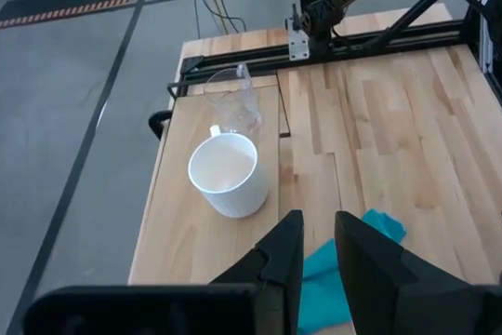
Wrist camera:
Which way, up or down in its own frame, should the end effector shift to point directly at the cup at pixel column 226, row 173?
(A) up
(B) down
(B) down
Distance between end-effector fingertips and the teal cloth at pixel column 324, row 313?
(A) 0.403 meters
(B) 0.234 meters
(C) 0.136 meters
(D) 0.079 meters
(A) 0.403 meters
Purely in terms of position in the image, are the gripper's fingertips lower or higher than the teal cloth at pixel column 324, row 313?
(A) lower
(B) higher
(B) higher
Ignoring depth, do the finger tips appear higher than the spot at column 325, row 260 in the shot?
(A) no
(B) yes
(B) yes
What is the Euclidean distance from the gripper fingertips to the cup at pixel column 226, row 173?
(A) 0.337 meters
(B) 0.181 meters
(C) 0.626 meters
(A) 0.337 meters
